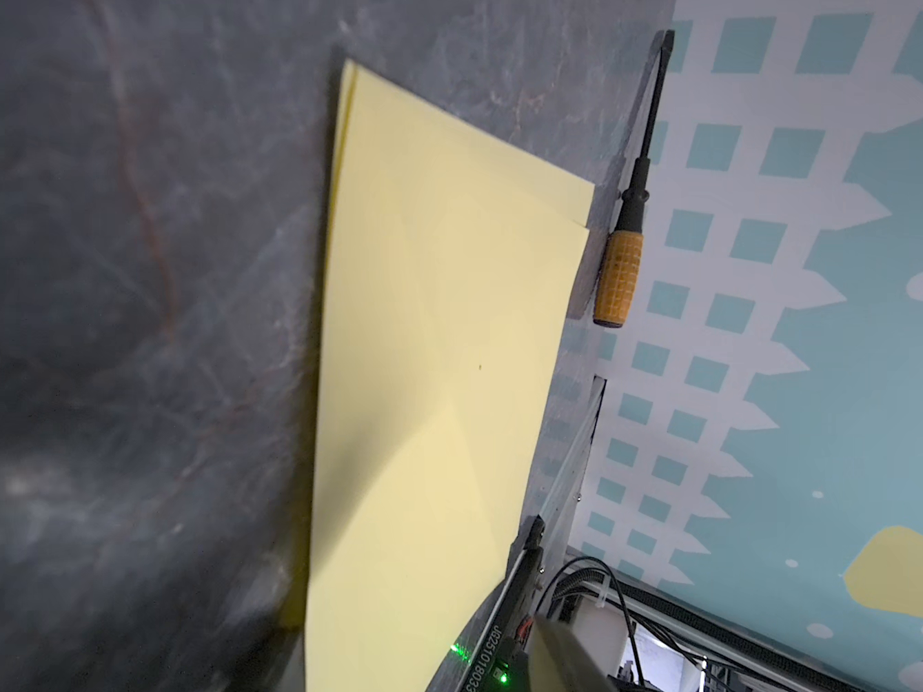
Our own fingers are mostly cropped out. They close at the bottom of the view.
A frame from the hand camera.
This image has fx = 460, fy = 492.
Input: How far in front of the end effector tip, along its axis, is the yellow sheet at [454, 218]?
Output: Approximately 5.2 cm.
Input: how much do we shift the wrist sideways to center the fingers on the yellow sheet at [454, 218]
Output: Right by 1.1 cm.
